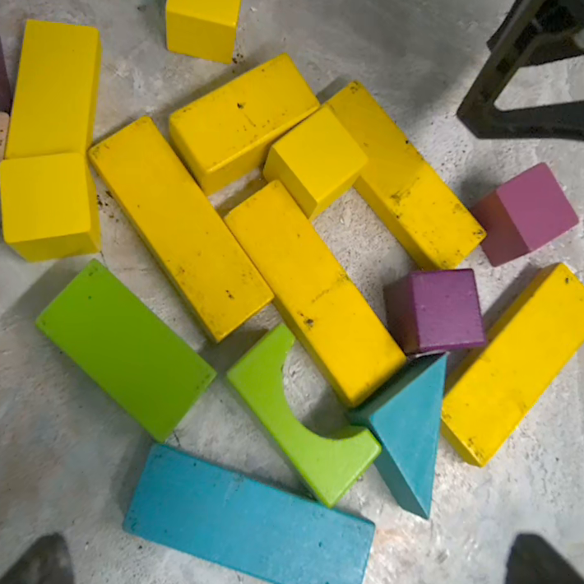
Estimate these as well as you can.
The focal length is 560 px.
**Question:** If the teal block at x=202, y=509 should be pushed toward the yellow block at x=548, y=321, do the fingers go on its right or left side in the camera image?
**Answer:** Left

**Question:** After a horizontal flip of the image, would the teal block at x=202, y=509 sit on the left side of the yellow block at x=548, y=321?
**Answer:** No

